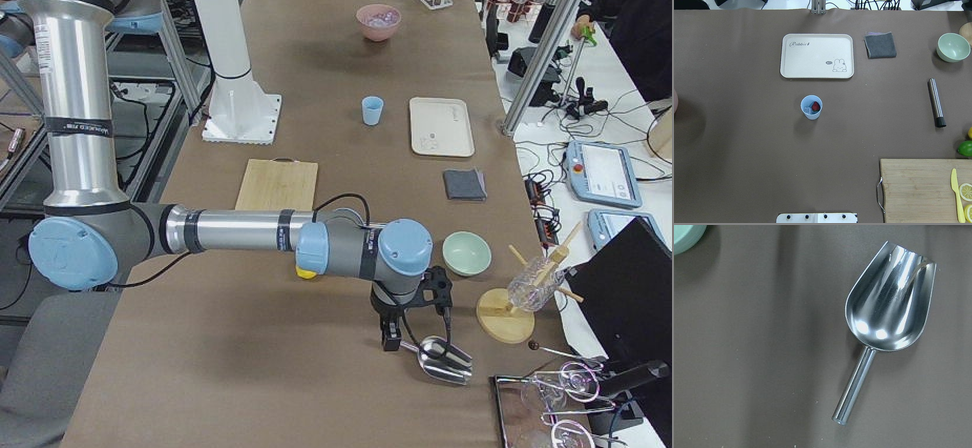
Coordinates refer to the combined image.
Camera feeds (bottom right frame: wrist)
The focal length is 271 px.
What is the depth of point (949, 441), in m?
0.362
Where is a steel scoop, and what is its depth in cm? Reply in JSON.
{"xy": [889, 307], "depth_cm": 33.6}
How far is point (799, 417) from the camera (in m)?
0.363
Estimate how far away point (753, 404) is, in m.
0.363
